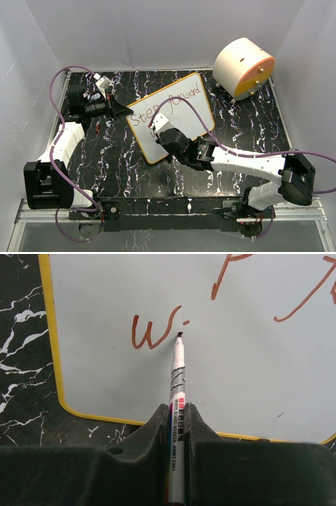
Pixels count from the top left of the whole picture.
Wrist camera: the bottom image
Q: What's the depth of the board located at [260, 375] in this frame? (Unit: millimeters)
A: 217
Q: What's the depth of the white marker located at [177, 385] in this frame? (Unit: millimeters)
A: 152
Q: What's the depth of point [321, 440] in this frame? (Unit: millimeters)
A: 295
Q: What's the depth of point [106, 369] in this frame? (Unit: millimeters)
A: 217
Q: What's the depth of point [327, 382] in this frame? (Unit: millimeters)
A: 222
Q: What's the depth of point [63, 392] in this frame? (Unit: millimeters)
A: 239
